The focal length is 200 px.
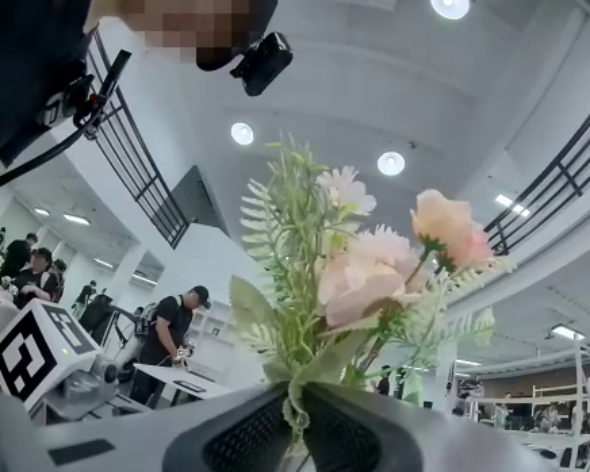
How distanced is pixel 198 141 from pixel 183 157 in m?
0.70

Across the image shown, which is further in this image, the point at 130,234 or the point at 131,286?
the point at 131,286

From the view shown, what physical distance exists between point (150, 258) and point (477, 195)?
7879mm

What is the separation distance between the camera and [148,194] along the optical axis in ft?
12.54

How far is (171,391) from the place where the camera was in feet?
8.04

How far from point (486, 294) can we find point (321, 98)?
178.08 inches

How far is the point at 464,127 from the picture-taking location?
3289 mm

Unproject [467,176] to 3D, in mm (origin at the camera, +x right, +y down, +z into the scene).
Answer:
(3924, -1562, 3937)

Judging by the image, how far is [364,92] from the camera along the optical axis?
367.3 centimetres

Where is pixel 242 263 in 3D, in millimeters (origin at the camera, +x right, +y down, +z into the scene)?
(-1057, 528, 4062)

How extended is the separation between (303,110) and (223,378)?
549.9 centimetres

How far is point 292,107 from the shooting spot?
4.33 m

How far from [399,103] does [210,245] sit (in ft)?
15.96

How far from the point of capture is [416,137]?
393.3cm

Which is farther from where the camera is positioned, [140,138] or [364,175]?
[364,175]

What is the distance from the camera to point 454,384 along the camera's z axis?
1897 millimetres

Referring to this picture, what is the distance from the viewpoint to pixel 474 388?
5.149 feet

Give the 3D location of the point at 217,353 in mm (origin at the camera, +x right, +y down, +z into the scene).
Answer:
(-1374, 1972, 3026)

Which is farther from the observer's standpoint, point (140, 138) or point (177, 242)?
point (177, 242)

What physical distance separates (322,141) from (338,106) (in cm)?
91.7

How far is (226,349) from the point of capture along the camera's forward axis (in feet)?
10.09
